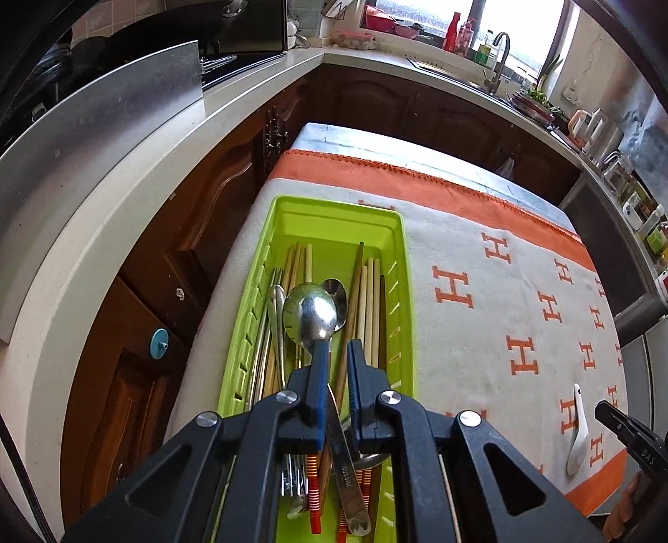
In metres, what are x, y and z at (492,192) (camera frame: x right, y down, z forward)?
(0.293, -0.168, 0.384)

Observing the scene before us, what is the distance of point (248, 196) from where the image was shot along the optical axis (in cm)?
43.3

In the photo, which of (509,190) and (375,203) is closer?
(375,203)

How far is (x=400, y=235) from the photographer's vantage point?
0.718ft

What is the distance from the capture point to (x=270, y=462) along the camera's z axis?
5.3cm

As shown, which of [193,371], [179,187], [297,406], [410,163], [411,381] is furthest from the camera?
[410,163]

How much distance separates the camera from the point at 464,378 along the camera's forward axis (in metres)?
0.20

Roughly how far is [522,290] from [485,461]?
0.30m

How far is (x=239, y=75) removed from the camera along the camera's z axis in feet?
1.03

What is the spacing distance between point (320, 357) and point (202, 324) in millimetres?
139

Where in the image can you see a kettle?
[591, 125]

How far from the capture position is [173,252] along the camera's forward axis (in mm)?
247

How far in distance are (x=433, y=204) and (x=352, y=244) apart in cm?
14.9

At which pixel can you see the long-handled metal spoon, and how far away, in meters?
(314, 318), 0.182 meters

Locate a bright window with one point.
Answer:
(517, 24)

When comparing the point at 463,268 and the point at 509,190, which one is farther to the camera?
the point at 509,190

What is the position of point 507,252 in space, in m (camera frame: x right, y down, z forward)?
(0.242, -0.043, 0.294)

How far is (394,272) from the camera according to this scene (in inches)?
8.46

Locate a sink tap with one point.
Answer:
(504, 57)

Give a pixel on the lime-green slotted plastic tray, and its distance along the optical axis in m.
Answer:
(398, 292), 0.199 m

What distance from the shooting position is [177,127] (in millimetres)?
190

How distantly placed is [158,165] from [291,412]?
0.20 m
